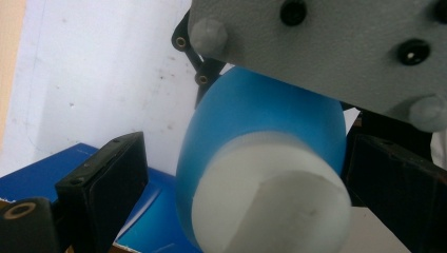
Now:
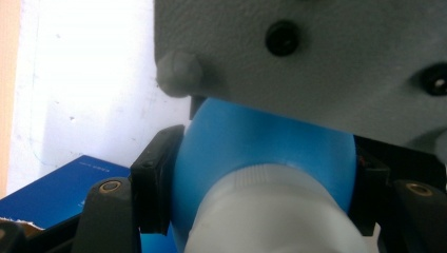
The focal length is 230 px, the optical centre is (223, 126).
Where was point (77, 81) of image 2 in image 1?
[80, 67]
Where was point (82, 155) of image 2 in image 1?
[79, 143]
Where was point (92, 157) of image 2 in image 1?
[89, 146]
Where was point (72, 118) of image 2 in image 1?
[71, 104]
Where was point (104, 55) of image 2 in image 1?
[110, 43]
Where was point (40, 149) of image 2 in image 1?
[36, 134]
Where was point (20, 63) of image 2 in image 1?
[22, 45]
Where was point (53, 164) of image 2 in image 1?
[48, 151]
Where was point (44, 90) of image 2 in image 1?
[45, 74]
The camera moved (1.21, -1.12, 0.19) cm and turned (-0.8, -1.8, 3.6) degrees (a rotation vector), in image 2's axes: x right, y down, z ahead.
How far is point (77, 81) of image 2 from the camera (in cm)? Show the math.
In image 1: (80, 67)
Lens distortion: small
With the camera's turn undone = (80, 67) rotated by (0.8, 1.8, -3.6) degrees = (86, 73)
Disparity in x = 86 − 77 = 9 px, too small to triangulate
Depth ≈ 34.4 cm
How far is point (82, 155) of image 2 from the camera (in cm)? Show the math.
In image 1: (79, 143)
Lens distortion: small
With the camera's turn undone = (79, 143) rotated by (0.8, 1.8, -3.6) degrees = (90, 148)
Disparity in x = 90 − 82 = 8 px, too small to triangulate
Depth ≈ 37.5 cm
